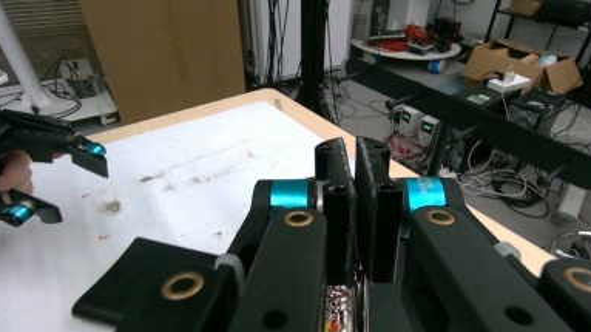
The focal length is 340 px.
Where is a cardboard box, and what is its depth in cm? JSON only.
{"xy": [499, 56], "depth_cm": 226.6}
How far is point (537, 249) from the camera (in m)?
0.429
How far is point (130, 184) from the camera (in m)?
0.477
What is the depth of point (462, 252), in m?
0.063
